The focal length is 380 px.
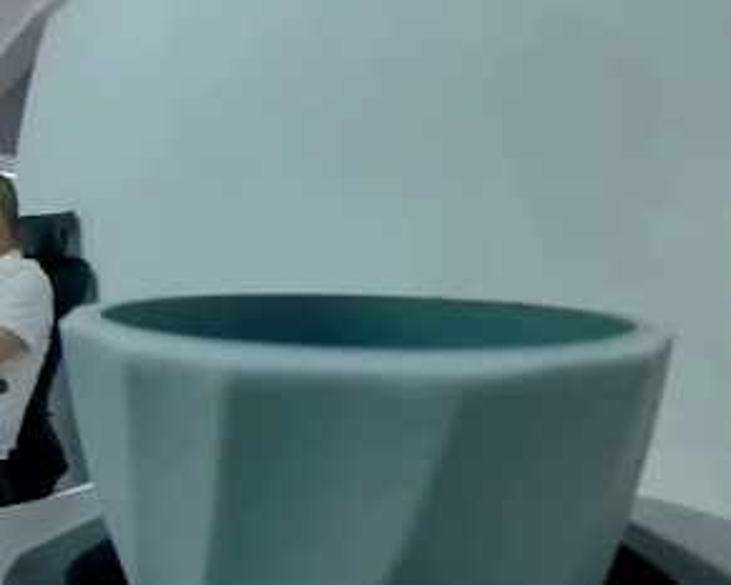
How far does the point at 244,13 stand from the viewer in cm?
68.1

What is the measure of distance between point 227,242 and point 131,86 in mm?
604

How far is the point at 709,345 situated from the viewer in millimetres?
389

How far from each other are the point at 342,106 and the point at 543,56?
1.062ft

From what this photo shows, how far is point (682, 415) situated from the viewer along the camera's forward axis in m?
0.40

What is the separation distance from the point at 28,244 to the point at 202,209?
0.73 m

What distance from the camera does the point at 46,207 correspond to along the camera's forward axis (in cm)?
106.4

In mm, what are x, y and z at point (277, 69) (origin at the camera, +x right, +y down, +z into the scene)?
(-167, -425, 646)

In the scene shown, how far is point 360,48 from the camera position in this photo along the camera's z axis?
22.66 inches

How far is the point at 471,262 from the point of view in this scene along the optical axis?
51.9 centimetres

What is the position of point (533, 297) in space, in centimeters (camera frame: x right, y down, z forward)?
(22.6, 0.8, 48.5)

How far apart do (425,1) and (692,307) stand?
0.61 meters

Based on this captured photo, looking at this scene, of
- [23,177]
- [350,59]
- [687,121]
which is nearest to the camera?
[687,121]

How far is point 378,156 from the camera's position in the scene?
22.42 inches

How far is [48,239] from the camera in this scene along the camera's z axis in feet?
3.03

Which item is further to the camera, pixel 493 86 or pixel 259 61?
pixel 259 61

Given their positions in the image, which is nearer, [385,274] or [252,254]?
[385,274]
